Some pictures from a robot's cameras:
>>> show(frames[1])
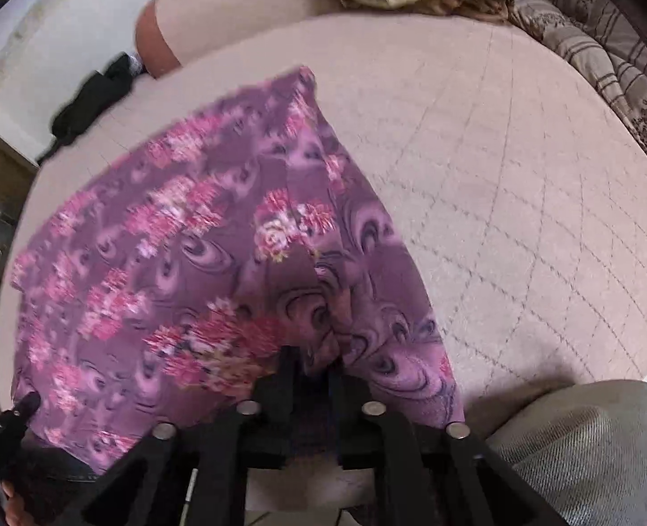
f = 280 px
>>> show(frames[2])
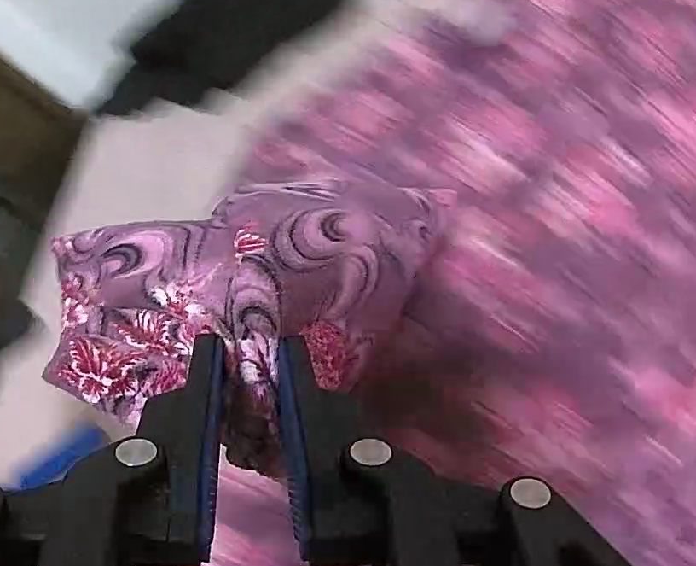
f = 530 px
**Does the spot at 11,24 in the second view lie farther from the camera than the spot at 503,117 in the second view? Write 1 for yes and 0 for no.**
1

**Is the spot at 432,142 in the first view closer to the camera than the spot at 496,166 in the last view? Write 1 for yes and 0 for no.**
1

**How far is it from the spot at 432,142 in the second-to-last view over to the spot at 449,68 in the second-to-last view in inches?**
Approx. 5.4 inches.

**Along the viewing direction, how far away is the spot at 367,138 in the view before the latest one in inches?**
Approx. 7.6 inches.

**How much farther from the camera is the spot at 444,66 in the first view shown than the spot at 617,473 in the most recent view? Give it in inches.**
2.0 inches.

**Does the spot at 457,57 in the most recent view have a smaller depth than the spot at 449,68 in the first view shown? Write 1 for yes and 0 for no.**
0

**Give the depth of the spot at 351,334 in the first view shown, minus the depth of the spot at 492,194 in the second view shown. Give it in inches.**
-6.8 inches.

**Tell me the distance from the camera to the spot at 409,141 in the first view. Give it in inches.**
Approx. 7.2 inches.

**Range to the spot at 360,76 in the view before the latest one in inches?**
Approx. 9.2 inches.

